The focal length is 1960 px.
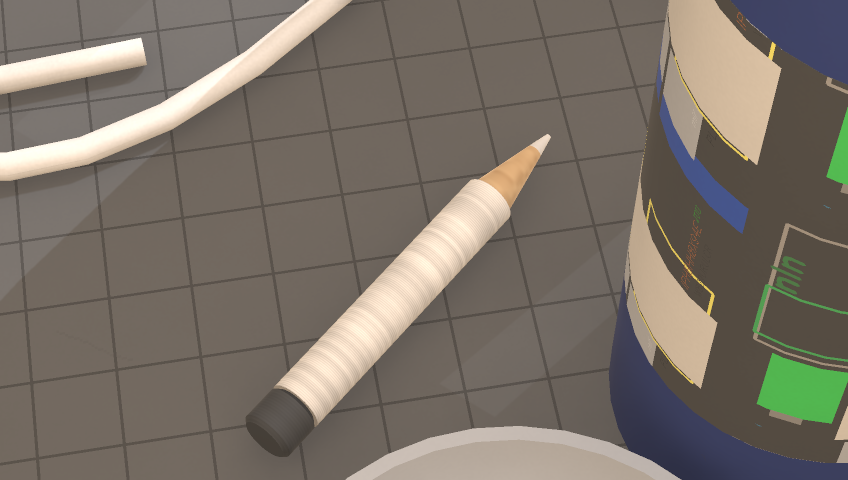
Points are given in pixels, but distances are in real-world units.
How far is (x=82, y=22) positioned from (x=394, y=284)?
11.2 centimetres

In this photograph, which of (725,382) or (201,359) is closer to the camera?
(725,382)

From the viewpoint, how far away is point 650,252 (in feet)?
1.16

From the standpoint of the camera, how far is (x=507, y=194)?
1.423 ft

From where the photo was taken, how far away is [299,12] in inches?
18.32

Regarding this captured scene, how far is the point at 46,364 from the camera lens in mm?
421

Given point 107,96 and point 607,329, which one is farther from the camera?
point 107,96

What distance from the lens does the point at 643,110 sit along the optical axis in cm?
45.8

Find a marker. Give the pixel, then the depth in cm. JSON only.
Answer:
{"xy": [388, 306], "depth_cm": 41.5}

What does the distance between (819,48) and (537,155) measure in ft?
0.57

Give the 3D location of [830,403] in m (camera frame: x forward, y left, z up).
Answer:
(0.345, -0.072, -0.029)

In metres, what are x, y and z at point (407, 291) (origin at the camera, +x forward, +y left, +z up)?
(0.418, 0.004, -0.011)

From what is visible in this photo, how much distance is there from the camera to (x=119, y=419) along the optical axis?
1.358 feet

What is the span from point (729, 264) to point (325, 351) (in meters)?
0.11

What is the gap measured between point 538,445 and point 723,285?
2.62 inches

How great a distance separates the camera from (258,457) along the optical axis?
1.343 feet

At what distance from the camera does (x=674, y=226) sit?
1.104 feet

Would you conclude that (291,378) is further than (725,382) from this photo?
Yes
